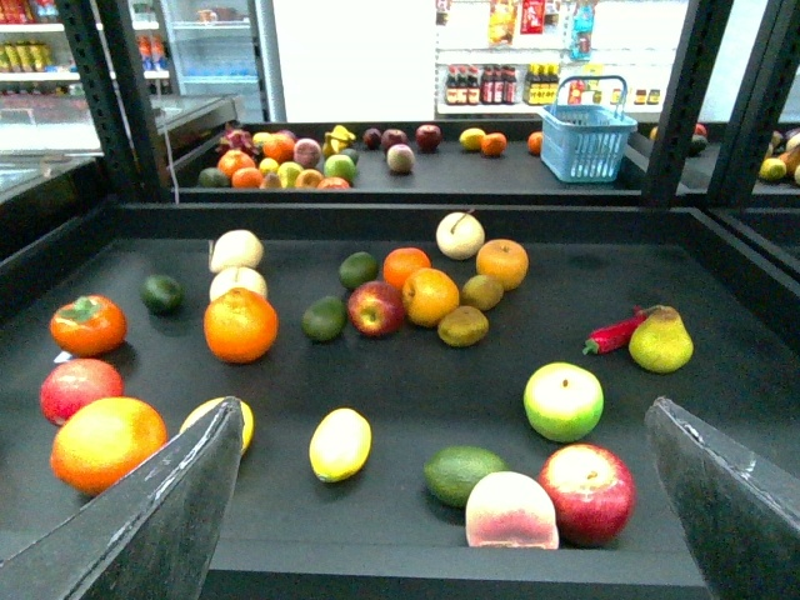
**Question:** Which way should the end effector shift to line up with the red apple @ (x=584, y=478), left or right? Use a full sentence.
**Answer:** Relative to the gripper, the red apple @ (x=584, y=478) is on the right.

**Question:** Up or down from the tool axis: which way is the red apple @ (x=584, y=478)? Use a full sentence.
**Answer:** For pointing at the red apple @ (x=584, y=478), the required vertical shift in the gripper's own frame is down.

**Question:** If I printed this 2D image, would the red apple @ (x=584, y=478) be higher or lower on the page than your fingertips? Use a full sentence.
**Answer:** The red apple @ (x=584, y=478) is lower in the 2D image.

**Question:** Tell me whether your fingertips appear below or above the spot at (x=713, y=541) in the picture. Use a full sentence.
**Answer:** In the picture, the fingertips are above the spot at (x=713, y=541).

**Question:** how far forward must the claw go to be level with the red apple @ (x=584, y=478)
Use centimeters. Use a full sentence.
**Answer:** Depth-wise, along the approach, the red apple @ (x=584, y=478) lies in front of the fingers by 23.6 centimeters.

